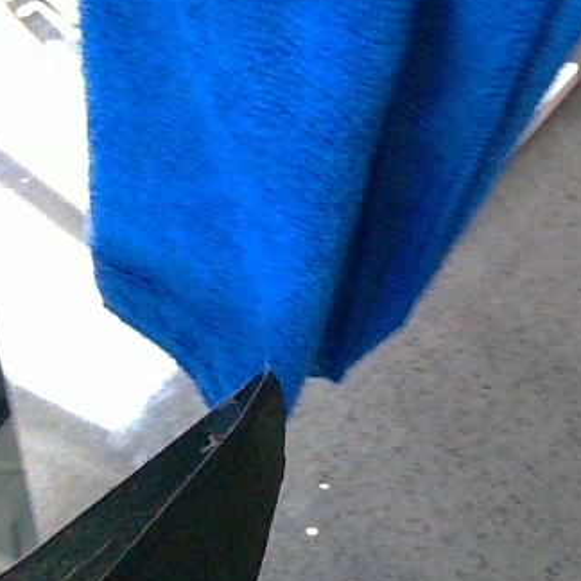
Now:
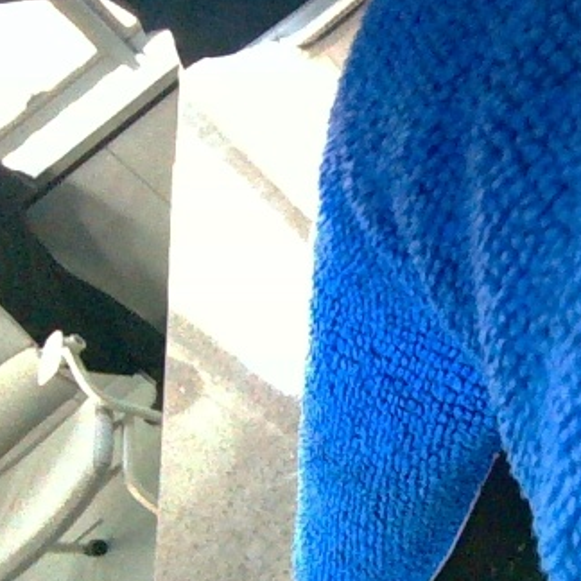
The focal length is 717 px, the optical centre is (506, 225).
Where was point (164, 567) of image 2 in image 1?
[44, 503]
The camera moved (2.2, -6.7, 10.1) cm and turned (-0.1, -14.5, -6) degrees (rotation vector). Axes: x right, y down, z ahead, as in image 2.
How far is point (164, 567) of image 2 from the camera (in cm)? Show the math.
Same point in image 1: (44, 503)
Lens distortion: too large to triangulate
Estimated depth ≈ 51.0 cm
